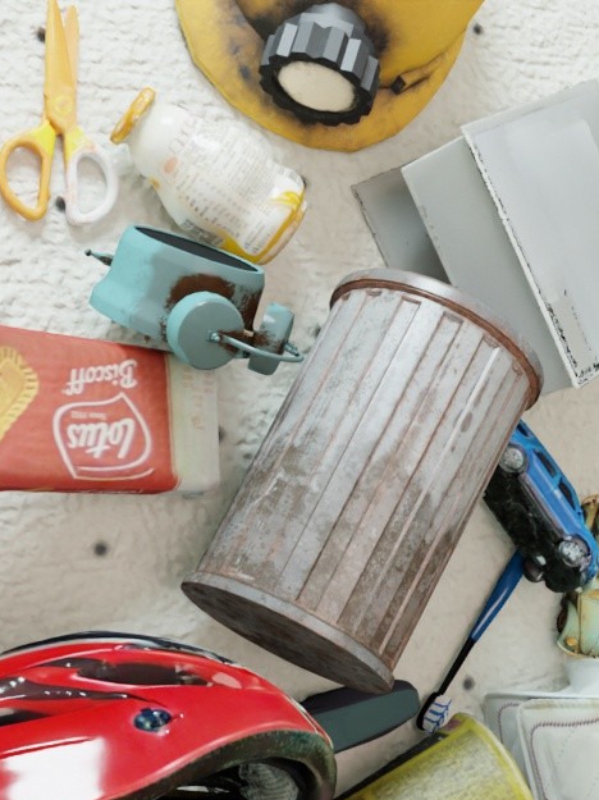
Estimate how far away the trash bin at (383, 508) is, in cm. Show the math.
Endpoints: (458, 291), (276, 655)
Physical size: about 22.3 cm
Apparent size = sqrt((458 - 276)^2 + (655 - 291)^2) = 407 px
Focal length: about 1170 px
Depth = focal length * physical size / apparent size = 1170 * 22.3 / 407 = 64.1 cm
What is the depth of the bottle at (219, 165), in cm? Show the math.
Endpoints: (116, 124), (296, 230)
Physical size: about 11.5 cm
Apparent size = sqrt((296 - 116)^2 + (230 - 124)^2) = 209 px
Depth = focal length * physical size / apparent size = 1170 * 11.5 / 209 = 64.4 cm
